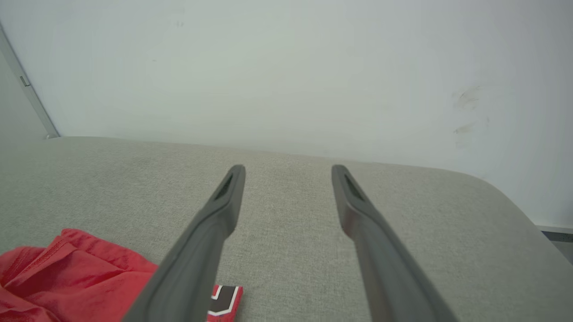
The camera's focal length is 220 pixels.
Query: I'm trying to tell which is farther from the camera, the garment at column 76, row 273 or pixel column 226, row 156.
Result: pixel column 226, row 156
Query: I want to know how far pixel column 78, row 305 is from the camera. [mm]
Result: 180 millimetres
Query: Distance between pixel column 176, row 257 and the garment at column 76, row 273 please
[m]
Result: 0.237 metres
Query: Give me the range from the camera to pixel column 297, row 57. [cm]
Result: 54.1 centimetres
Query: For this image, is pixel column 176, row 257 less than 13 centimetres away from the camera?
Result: yes
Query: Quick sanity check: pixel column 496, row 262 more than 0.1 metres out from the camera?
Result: yes
